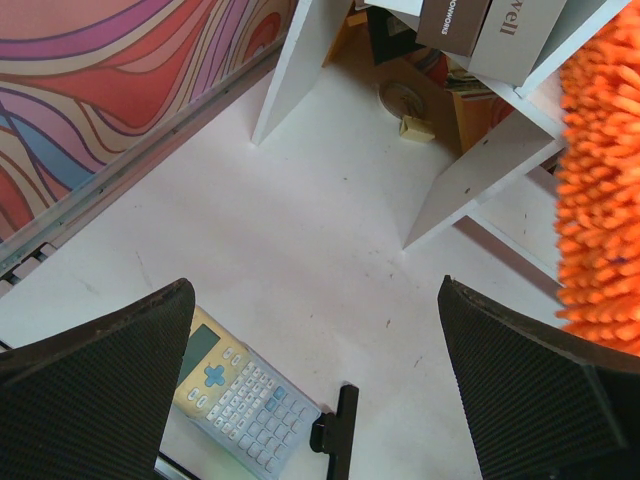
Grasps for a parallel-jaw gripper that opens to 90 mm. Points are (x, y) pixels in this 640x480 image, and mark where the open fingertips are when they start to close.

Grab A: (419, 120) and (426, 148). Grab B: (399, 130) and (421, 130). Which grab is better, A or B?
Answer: A

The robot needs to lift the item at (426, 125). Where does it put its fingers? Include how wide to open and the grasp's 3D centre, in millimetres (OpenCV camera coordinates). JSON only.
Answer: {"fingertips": [[392, 124], [437, 138]], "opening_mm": 85, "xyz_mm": [153, -174, 633]}

